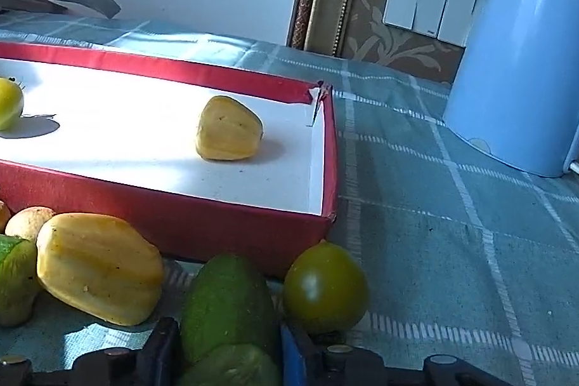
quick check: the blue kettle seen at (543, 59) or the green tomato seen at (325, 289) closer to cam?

the green tomato

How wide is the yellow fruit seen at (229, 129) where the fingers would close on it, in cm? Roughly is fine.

4 centimeters

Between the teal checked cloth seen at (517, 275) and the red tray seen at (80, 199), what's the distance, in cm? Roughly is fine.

24 centimeters

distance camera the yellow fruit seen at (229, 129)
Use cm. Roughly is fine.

29 centimeters

